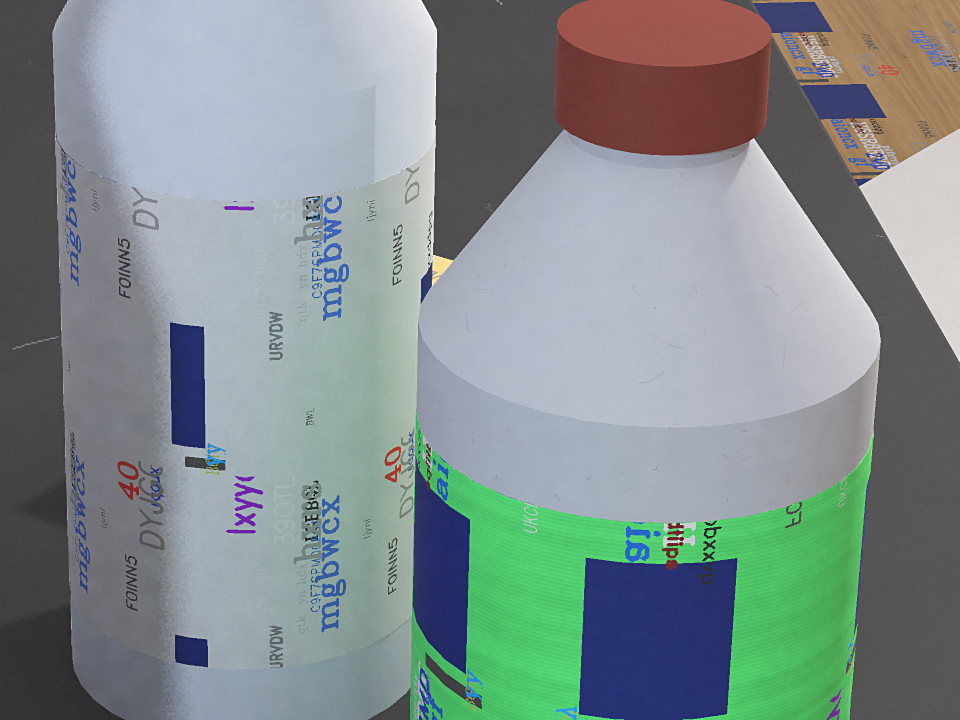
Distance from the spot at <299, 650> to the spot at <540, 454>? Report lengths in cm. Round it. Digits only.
12
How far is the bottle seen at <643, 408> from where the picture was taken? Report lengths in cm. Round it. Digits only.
46
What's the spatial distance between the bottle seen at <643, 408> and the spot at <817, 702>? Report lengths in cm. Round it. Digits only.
6
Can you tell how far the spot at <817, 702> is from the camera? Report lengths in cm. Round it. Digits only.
49
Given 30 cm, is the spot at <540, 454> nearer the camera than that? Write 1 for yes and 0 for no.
0
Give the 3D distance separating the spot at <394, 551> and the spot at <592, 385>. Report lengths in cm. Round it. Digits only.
12
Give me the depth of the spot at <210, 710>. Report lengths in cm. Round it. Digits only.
58
